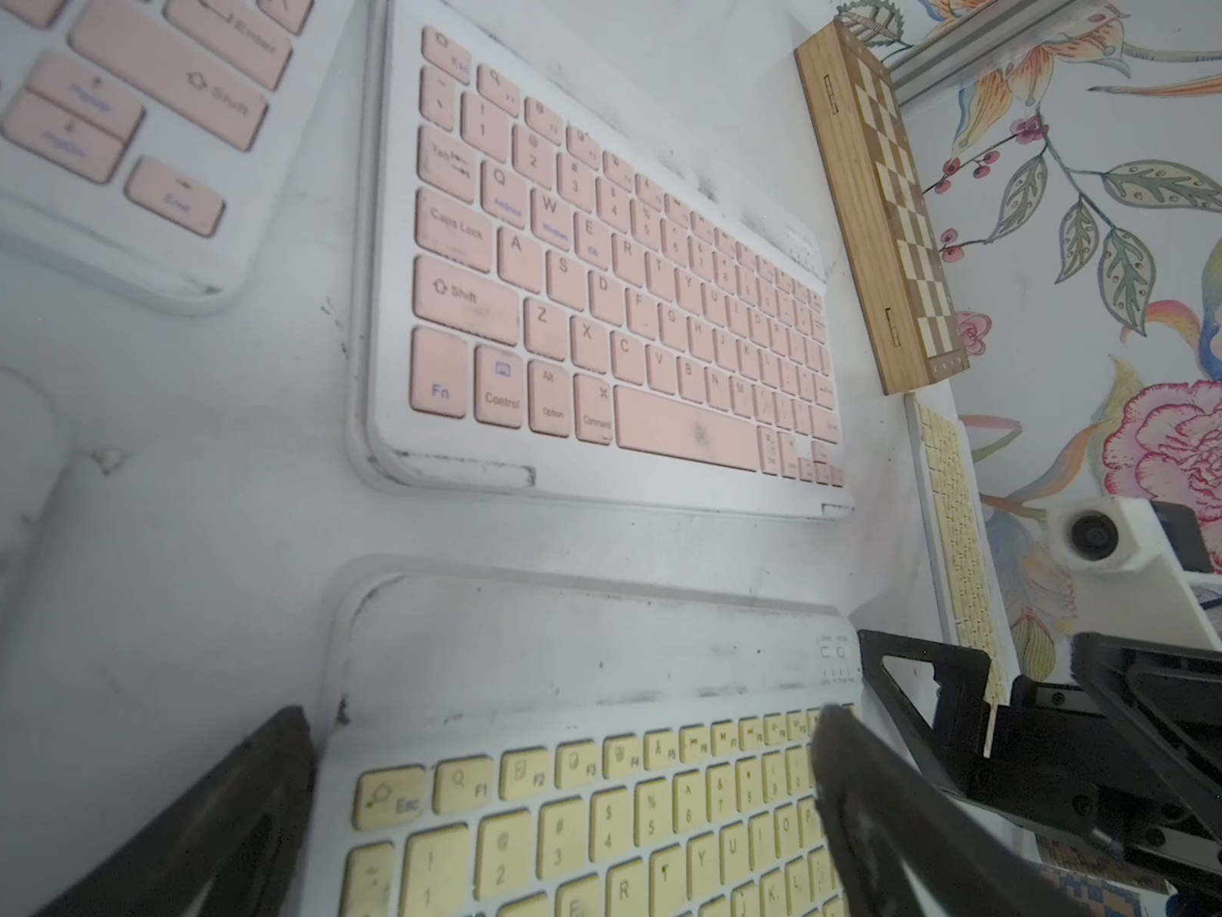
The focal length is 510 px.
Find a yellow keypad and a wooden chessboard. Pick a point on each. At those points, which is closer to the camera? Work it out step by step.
Yellow keypad: pixel (389, 791), depth ≈ 9.8 cm
Wooden chessboard: pixel (848, 81), depth ≈ 34.5 cm
Compare the depths: 9.8 < 34.5
Closer to the camera: yellow keypad
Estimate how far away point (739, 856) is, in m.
0.16
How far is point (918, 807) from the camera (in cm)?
6.9
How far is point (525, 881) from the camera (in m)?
0.11
